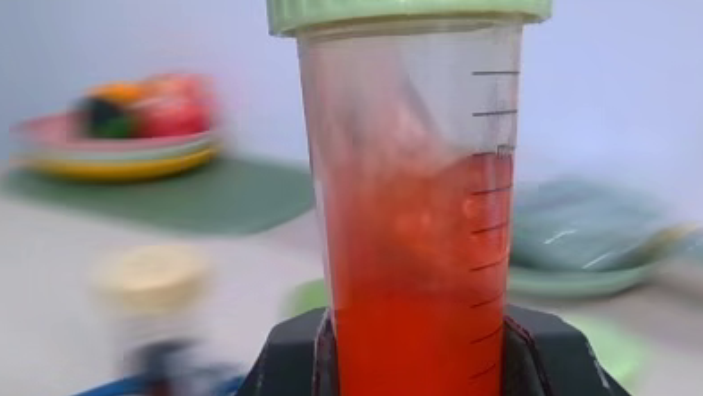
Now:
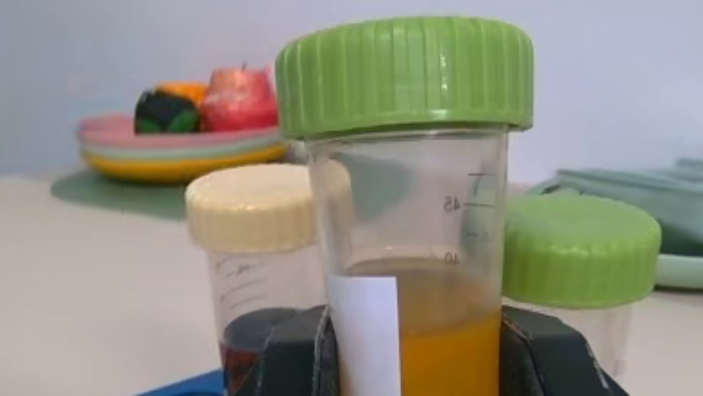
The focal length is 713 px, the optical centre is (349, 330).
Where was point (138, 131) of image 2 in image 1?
[72, 135]
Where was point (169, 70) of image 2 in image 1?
[106, 71]
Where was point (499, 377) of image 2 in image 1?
on the gripper
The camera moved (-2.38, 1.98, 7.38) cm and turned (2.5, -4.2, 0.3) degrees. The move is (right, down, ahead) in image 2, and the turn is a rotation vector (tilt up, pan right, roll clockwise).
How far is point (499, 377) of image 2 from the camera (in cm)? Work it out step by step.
Same point in image 1: it moves with the camera, so can't triangulate
Depth by eye ≈ 9.5 cm
